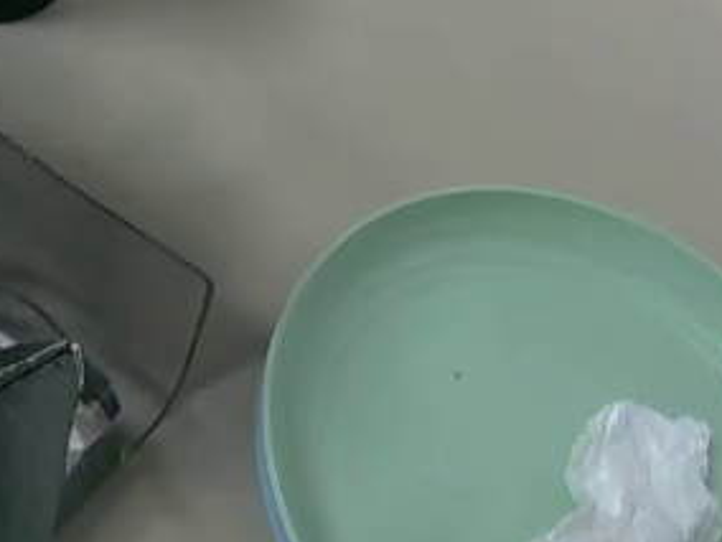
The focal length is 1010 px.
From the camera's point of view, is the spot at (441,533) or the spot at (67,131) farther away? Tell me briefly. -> The spot at (67,131).
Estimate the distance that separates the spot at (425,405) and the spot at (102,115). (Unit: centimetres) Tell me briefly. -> Roughly 15.1 centimetres.
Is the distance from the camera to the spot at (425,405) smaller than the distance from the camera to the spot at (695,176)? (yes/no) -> Yes
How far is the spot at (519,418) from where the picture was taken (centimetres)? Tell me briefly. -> Roughly 31.3 centimetres from the viewpoint.
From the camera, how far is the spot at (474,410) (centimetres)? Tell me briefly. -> The camera is 30.8 centimetres from the spot at (474,410).
